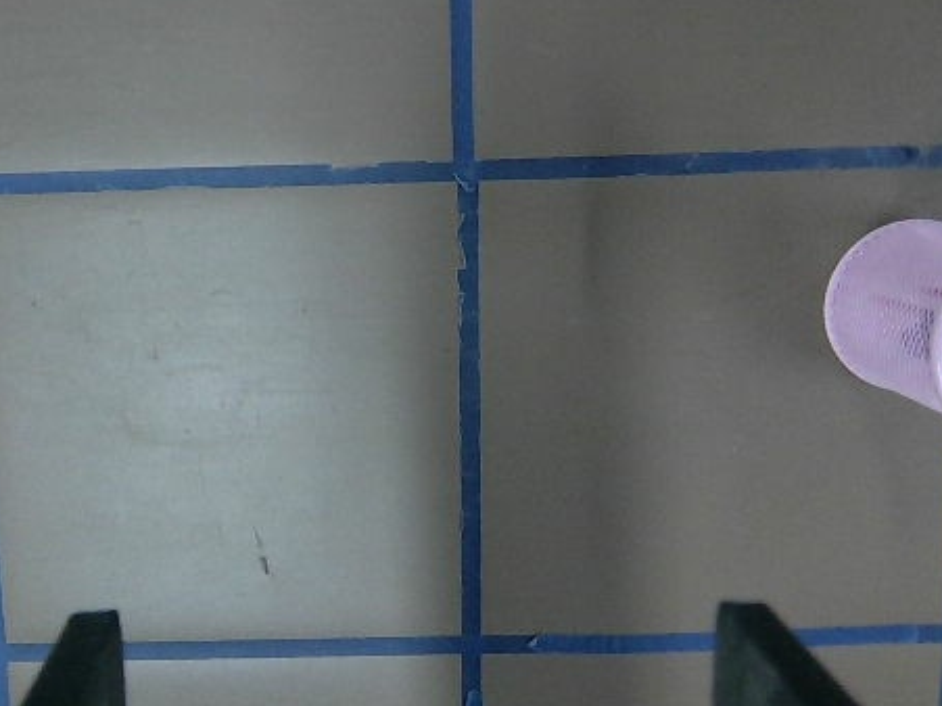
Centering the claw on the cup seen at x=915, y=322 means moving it 0.215 m right and 0.015 m up.
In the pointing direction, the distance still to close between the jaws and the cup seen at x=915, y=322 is 0.228 m.
